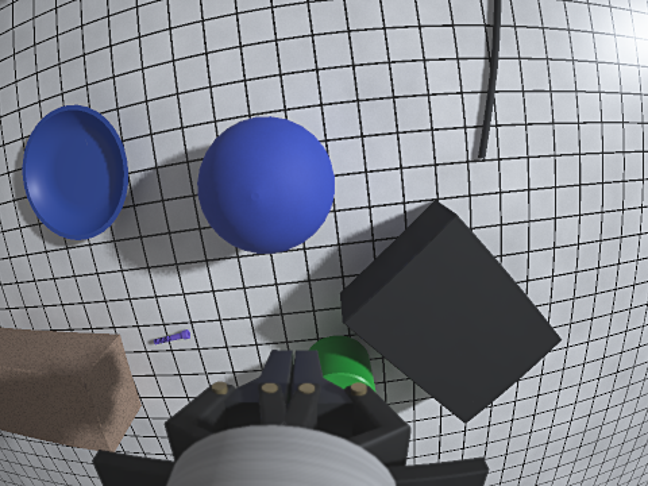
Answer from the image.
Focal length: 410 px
The bowl at (76,172) sits 220 mm from the camera.
The range from the camera to the ball at (266,185) is 162 mm.
The camera is separated from the bolt at (172,338) by 250 mm.
The distance separating the box at (447,313) and the bolt at (172,338) is roughly 173 mm.
The box at (447,313) lies at roughly 206 mm from the camera.
